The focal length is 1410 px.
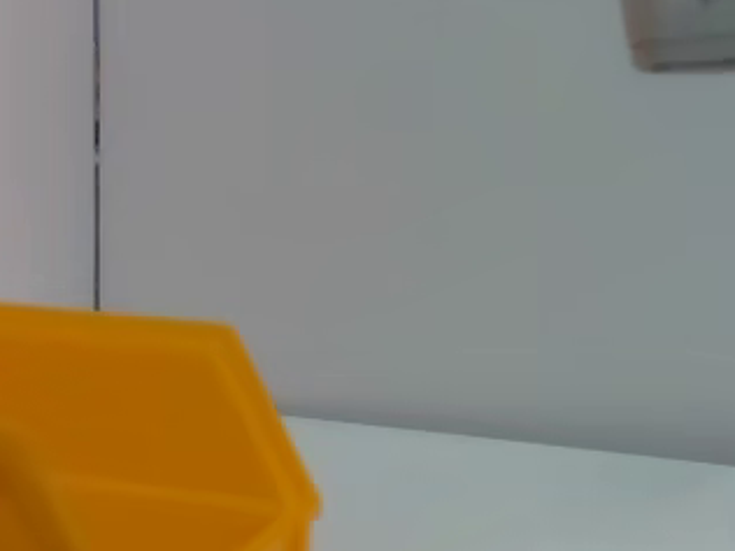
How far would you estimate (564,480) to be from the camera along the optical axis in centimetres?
71.4

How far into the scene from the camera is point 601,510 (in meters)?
0.671

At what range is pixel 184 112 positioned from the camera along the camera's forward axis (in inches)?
32.78

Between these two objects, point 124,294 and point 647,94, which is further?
point 124,294

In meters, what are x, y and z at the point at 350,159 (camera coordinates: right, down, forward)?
(-0.010, -0.067, 0.812)

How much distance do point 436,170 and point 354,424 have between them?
152 millimetres

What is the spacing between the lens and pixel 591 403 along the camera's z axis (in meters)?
0.797

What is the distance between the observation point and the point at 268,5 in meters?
0.811

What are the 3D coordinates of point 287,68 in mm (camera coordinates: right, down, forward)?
(-46, -119, 813)

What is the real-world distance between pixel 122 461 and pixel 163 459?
1.6 cm

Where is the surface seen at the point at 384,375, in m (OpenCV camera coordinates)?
(0.010, 0.059, 0.825)

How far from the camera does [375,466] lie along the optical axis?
73.0cm

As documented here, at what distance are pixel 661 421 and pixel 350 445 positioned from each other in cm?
17.5

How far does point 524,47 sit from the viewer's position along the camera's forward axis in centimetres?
77.9

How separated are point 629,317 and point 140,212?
0.294 meters

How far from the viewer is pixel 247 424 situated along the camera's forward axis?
480 mm

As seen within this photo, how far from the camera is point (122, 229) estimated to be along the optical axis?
2.800 feet

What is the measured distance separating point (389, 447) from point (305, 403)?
0.090 m

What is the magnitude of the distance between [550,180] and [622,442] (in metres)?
0.154
